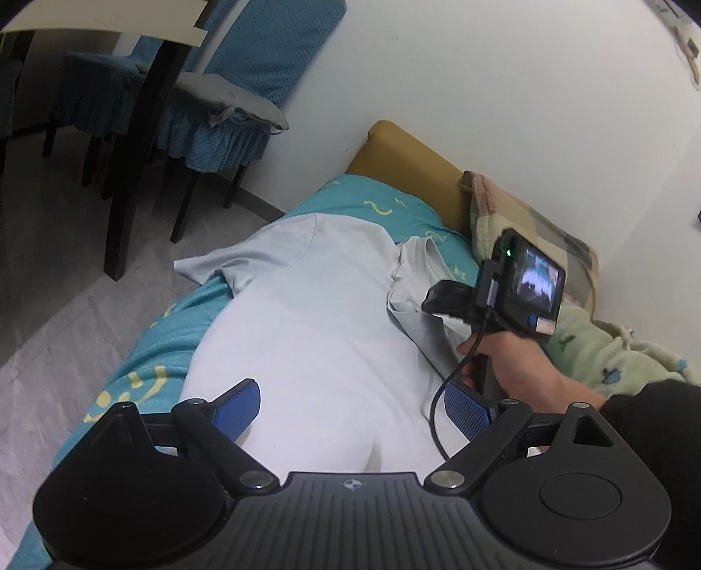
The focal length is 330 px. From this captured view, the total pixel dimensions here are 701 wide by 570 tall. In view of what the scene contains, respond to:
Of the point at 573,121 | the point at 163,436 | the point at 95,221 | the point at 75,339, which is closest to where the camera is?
the point at 163,436

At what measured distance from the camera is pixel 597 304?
1109 millimetres

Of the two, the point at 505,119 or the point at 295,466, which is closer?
the point at 295,466

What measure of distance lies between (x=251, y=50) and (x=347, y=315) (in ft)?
3.604

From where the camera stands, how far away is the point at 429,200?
3.166 ft

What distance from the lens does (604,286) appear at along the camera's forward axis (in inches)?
43.49

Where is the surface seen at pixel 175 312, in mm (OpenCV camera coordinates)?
(-158, 5, 260)

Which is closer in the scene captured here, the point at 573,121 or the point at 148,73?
the point at 148,73

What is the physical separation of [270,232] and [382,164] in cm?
66.0

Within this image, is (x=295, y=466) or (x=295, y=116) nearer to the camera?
(x=295, y=466)

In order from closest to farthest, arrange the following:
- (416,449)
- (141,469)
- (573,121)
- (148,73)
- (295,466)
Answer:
1. (141,469)
2. (295,466)
3. (416,449)
4. (148,73)
5. (573,121)

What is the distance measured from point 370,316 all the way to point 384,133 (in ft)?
2.651

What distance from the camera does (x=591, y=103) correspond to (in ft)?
2.656

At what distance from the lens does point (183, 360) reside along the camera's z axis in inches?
8.21

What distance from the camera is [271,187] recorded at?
116.9 centimetres

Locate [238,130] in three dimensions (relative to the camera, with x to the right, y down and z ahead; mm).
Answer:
(-312, -474, 757)

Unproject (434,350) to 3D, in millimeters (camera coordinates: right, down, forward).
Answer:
(90, 49, 356)

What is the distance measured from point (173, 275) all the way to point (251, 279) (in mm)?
660

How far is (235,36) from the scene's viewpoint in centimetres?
81.1

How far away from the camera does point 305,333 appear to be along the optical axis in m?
0.267

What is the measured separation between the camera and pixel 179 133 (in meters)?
0.666

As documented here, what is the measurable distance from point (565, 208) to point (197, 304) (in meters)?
1.291

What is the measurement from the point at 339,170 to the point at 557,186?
2.719ft
